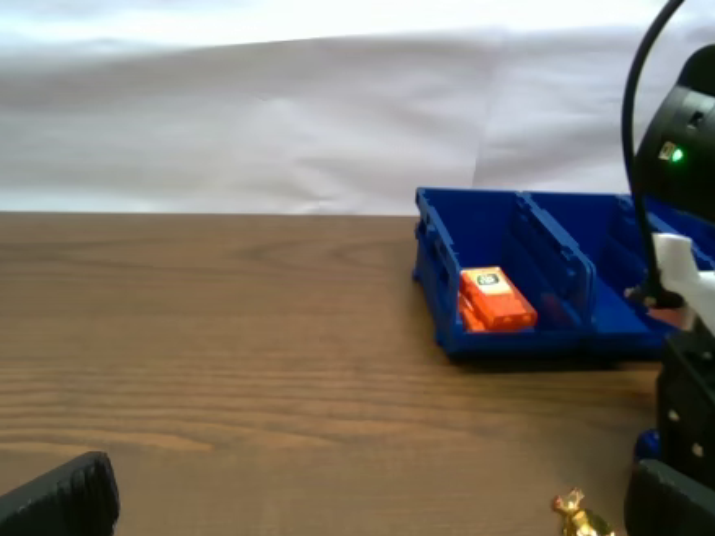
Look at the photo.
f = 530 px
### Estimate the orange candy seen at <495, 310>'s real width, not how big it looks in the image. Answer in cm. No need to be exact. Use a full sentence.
Width-wise, the orange candy seen at <495, 310> comes in at 5 centimeters.

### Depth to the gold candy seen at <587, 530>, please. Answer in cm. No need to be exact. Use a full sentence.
In camera coordinates, the gold candy seen at <587, 530> has a depth of 27 centimeters.

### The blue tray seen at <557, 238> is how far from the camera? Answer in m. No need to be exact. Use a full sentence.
From where the picture was taken, the blue tray seen at <557, 238> is about 0.40 meters away.

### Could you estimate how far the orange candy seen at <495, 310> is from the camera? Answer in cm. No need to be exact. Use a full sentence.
Relative to the camera, the orange candy seen at <495, 310> sits at a depth of 39 centimeters.

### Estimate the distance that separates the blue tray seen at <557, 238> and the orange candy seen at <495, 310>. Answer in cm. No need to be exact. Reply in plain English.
Straight-line distance, the blue tray seen at <557, 238> to the orange candy seen at <495, 310>: 8 centimeters.

